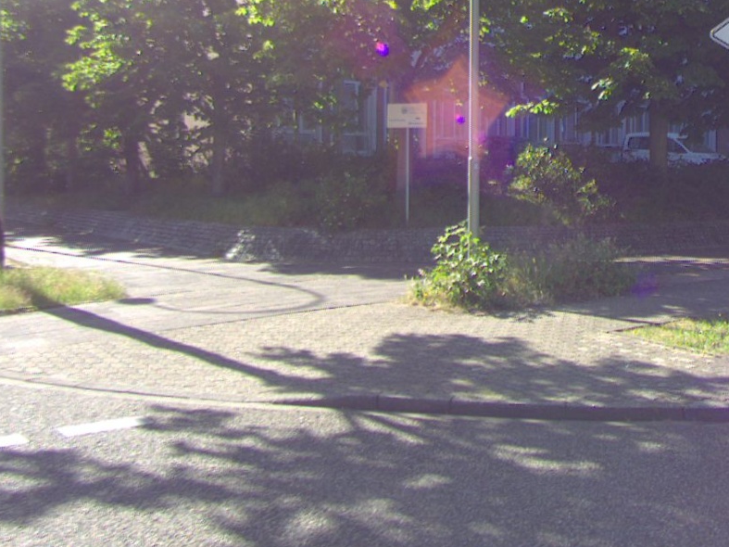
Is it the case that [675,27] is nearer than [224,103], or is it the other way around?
[675,27]

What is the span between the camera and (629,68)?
15541mm

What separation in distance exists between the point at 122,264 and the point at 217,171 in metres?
5.79

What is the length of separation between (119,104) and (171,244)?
7.09 meters

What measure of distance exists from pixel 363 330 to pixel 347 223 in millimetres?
6824

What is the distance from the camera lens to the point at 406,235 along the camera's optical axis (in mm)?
15453

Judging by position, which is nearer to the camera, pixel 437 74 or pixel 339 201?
pixel 437 74

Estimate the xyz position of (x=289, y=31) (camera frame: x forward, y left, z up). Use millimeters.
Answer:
(15995, 1260, 3997)

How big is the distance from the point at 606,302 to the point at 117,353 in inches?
196

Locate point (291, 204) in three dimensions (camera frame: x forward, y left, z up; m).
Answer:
(16.87, 1.24, 1.19)

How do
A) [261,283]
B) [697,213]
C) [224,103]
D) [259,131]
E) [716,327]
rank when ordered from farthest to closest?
[259,131]
[224,103]
[697,213]
[261,283]
[716,327]

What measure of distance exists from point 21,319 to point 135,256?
709 centimetres

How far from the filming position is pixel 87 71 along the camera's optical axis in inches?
796

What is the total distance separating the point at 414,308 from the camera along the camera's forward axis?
10.1 metres

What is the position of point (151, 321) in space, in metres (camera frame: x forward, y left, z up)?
(10.10, 2.12, -0.45)

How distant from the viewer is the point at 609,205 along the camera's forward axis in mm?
16741

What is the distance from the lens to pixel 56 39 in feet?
82.5

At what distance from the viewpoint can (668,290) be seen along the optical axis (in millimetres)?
11049

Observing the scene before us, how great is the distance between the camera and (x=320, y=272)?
14045mm

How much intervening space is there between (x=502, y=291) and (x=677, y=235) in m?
8.14

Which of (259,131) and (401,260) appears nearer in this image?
(401,260)

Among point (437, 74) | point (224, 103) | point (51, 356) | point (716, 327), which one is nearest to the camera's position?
point (716, 327)

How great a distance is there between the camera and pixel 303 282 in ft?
42.2
